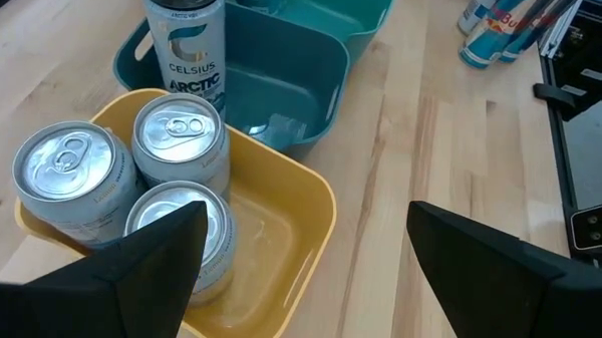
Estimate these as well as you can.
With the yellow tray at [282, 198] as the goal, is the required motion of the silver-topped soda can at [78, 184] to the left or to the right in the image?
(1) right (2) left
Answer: (1) right
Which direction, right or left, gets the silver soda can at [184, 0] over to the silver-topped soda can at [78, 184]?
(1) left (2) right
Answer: (1) left
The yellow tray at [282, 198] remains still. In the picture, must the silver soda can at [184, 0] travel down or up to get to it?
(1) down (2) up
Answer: (1) down
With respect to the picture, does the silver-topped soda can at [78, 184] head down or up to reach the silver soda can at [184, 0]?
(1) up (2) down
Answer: (1) up
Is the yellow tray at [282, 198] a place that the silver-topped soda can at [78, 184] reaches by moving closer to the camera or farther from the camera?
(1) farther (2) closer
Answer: (1) farther
